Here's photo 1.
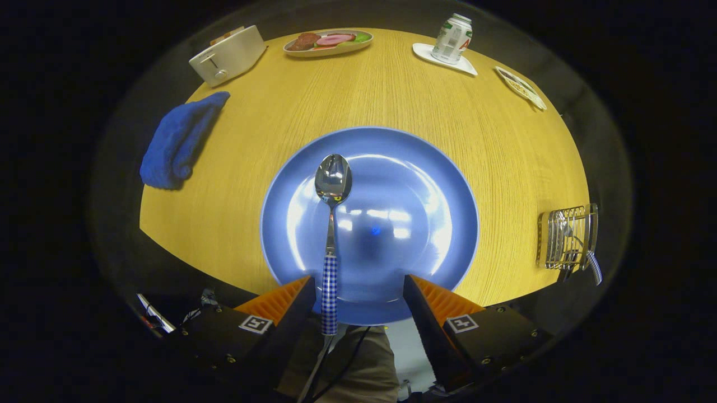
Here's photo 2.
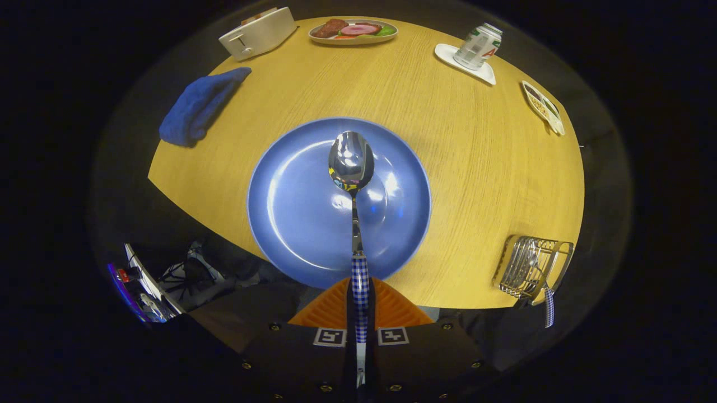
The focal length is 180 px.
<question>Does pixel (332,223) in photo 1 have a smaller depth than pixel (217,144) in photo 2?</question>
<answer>yes</answer>
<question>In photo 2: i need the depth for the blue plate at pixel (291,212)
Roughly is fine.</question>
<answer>about 0.21 meters</answer>
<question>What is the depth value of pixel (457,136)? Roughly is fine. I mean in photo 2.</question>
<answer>about 0.21 meters</answer>
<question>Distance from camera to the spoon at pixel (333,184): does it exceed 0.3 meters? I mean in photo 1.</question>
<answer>no</answer>
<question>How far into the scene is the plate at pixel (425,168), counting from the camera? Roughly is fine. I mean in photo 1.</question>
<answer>about 0.18 meters</answer>
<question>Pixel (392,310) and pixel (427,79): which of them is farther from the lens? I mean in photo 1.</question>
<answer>pixel (427,79)</answer>
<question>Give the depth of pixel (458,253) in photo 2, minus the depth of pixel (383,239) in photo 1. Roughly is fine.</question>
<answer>0.04 meters</answer>
